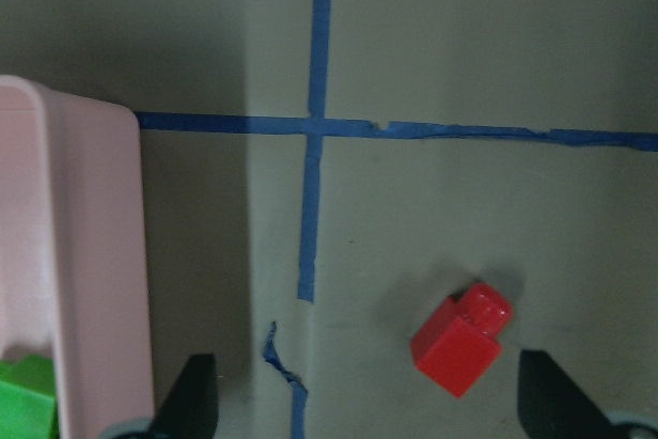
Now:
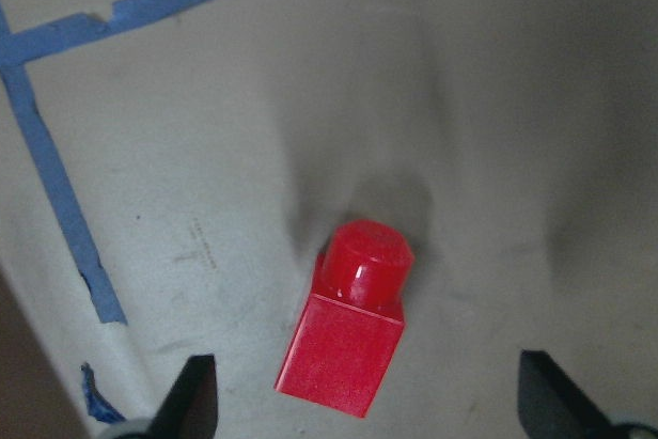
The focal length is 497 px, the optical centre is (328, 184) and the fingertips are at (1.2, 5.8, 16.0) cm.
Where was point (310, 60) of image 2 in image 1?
[484, 186]
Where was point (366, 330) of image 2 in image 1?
[480, 346]
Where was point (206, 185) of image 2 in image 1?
[395, 235]
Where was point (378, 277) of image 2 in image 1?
[495, 317]
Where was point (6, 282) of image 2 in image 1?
[249, 258]
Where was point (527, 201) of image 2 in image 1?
[578, 302]
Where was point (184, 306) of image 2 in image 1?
[353, 303]
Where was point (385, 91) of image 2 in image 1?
[519, 216]
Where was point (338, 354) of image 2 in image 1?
[459, 355]
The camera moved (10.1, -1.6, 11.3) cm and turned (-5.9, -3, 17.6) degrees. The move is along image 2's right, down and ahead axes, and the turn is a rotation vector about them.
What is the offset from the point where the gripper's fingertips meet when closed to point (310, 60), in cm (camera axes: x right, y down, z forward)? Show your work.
Same point in image 1: (484, 186)
Lens distortion: small
Without the rotation = (484, 186) rotated by (5.9, 3, -17.6) degrees = (500, 82)
Shift in x = 500 - 310 = 190 px
Pixels from centre = 500 - 328 = 172 px
Depth = (focal length * move right - pixels from centre * move ahead) / shift = (497 * 10.1 - 172 * 11.3) / 190 = (5019.7 - 1943.6) / 190 = 3076.1 / 190 = 16.2 cm
Right of the camera = (x - centre x) * depth / focal length = (310 - 328) * 16.2 / 497 = -0.6 cm
Down from the camera = (y - centre y) * depth / focal length = (60 - 184) * 16.2 / 497 = -4.0 cm
From the fingertips = (right, down, depth) - fingertips = (-0.6, -4.0, 16.2) - (1.2, 5.8, 16.0) = (-1.8, -9.8, 0.2) cm
Between the fingers? no
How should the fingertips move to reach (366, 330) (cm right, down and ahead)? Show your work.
Same point in image 1: (480, 346)
Lens distortion: small
Without the rotation = (480, 346) rotated by (5.9, 3, -17.6) degrees = (539, 238)
Shift in x = 539 - 366 = 173 px
Pixels from centre = 539 - 328 = 211 px
Depth = (focal length * move right - pixels from centre * move ahead) / shift = (497 * 10.1 - 211 * 11.3) / 173 = (5019.7 - 2384.3) / 173 = 2635.4 / 173 = 15.2 cm
Right of the camera = (x - centre x) * depth / focal length = (366 - 328) * 15.2 / 497 = 1.2 cm
Down from the camera = (y - centre y) * depth / focal length = (330 - 184) * 15.2 / 497 = 4.5 cm
From the fingertips = (right, down, depth) - fingertips = (1.2, 4.5, 15.2) - (1.2, 5.8, 16.0) = (0.0, -1.3, -0.8) cm
Between the fingers? maybe
